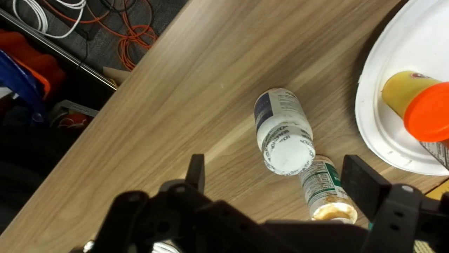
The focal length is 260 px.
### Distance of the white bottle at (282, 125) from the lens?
Approx. 19.8 centimeters.

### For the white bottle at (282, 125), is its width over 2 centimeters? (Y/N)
Y.

